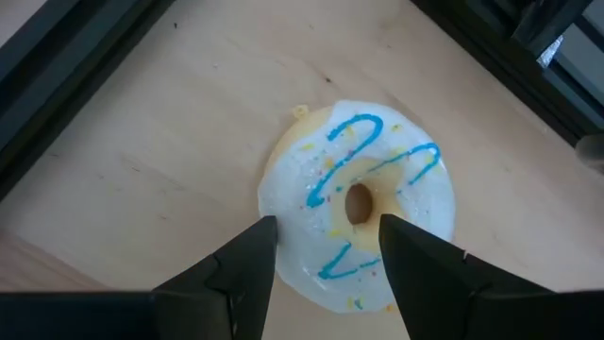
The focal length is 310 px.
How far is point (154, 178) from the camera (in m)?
0.12
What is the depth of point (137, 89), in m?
0.12
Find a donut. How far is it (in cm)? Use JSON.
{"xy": [353, 147], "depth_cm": 11.6}
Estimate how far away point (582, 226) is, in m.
0.19
